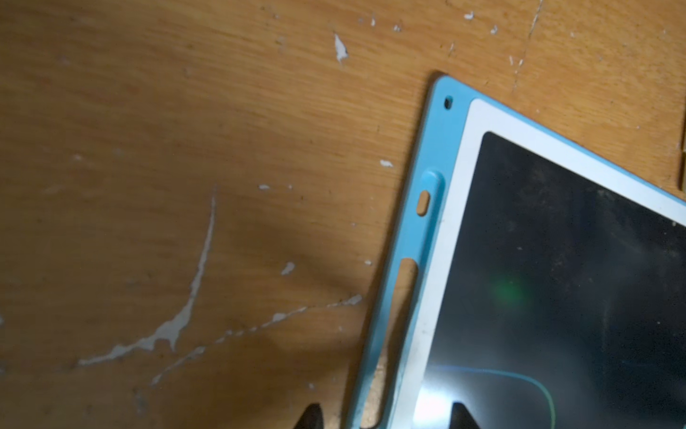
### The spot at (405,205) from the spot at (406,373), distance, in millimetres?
59 mm

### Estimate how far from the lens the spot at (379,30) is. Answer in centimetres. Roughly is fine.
11 cm

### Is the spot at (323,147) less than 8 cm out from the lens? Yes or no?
No

